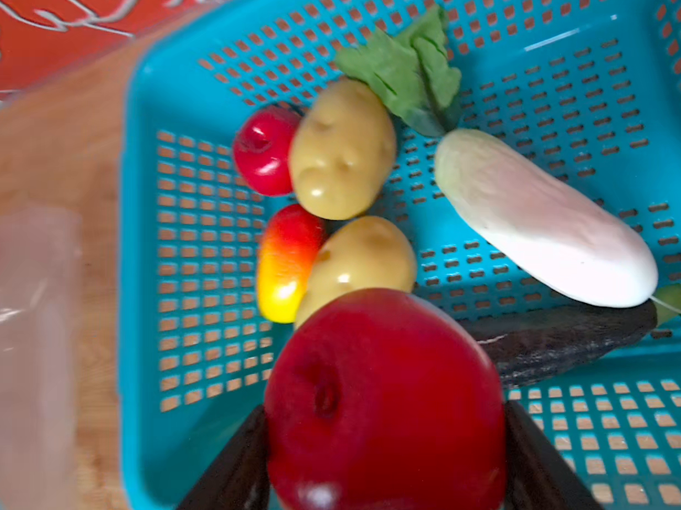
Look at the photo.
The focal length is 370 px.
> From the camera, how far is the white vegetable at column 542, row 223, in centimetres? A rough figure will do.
19 cm.
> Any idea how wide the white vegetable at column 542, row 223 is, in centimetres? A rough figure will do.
5 cm.
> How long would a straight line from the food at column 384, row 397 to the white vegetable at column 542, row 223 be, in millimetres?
136 mm.
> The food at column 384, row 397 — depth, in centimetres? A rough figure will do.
8 cm.
